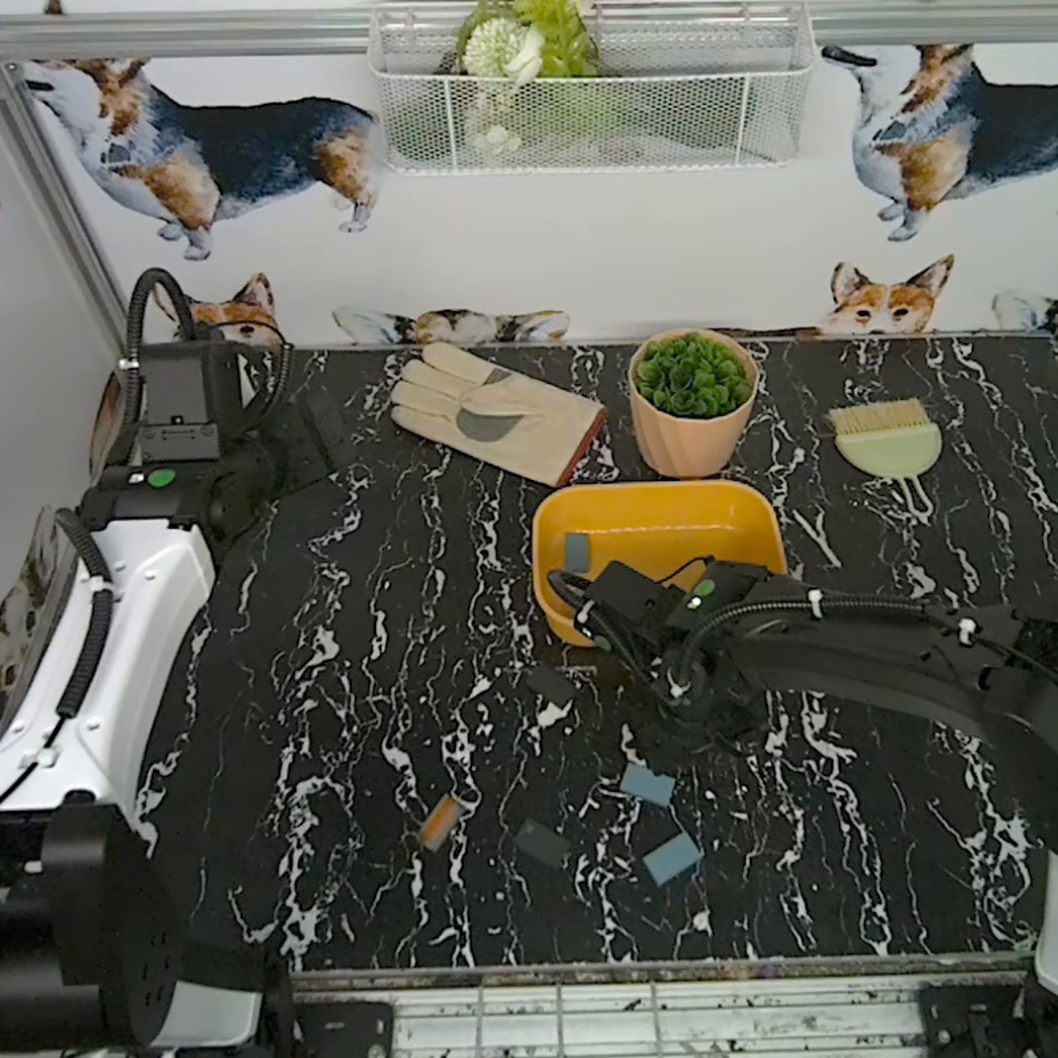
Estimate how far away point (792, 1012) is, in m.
0.777
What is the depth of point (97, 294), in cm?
116.4
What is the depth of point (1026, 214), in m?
1.142
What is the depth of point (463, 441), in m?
1.134
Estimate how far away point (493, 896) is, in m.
0.833
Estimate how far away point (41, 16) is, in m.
0.937
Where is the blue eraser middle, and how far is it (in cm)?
(645, 783), 88.8 cm
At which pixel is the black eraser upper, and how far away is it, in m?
(545, 678), 0.960 m
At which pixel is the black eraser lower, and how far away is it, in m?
(534, 839), 0.856 m
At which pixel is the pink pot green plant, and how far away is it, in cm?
(693, 392), 104.3 cm
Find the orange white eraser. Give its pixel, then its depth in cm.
(441, 820), 86.2 cm
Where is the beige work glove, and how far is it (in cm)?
(451, 396), 117.4 cm
